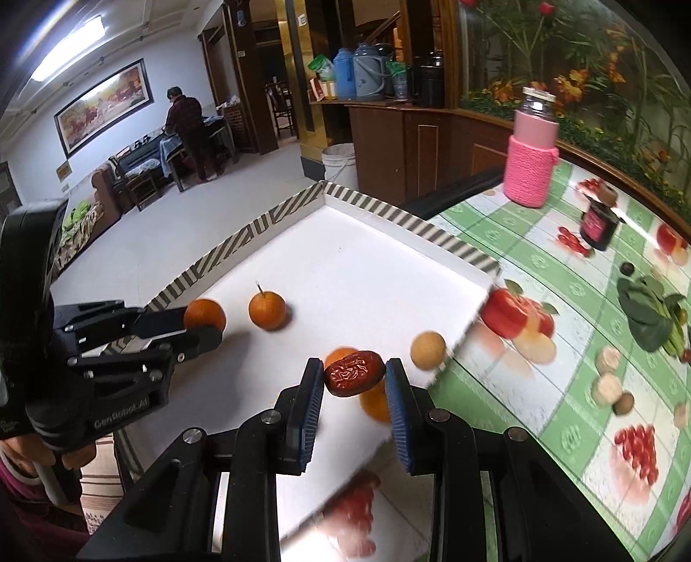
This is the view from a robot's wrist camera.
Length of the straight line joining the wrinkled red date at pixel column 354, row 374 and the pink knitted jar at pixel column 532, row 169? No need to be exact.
Around 37 centimetres, point to point.
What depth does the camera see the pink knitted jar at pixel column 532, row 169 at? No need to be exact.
Somewhere near 28 centimetres.
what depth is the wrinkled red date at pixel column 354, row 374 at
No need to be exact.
The depth is 12 centimetres.
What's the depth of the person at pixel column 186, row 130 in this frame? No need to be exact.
I'd say 206 centimetres.
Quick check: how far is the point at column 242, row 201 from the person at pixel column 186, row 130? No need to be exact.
roughly 130 centimetres
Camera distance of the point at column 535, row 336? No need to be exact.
The depth is 20 centimetres.
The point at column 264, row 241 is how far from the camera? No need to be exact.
Depth: 28 centimetres.
